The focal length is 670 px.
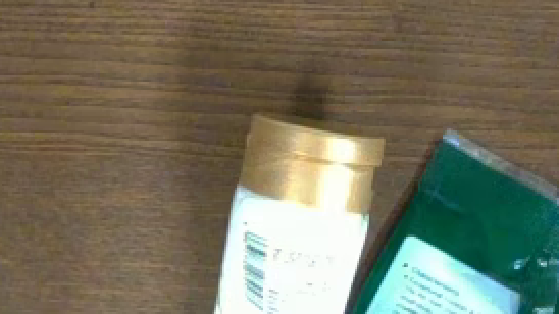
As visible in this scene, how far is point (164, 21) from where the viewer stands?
26.7 centimetres

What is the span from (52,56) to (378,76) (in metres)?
0.13

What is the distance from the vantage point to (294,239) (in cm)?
21.7

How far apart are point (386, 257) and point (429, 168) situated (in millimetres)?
40

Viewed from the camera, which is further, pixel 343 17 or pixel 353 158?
pixel 343 17

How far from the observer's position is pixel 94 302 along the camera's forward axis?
271 mm

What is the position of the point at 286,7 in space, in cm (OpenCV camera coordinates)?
(0.3, -6.0, 26.6)

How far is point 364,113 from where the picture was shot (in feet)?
0.88

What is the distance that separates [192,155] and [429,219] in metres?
0.10

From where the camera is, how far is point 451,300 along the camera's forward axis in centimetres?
26.0

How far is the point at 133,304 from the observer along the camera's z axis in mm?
271

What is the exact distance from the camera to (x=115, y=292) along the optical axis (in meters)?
0.27

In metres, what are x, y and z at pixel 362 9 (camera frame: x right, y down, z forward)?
(0.033, -0.060, 0.266)

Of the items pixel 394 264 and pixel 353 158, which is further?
pixel 394 264

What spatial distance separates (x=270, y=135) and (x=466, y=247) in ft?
0.32

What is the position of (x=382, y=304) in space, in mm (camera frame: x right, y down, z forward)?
(41, 59, 262)

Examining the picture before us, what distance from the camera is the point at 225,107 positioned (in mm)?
268

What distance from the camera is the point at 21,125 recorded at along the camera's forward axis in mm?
269

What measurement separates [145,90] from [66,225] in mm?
63

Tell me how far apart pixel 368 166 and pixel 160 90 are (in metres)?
0.09

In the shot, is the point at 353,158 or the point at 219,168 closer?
the point at 353,158
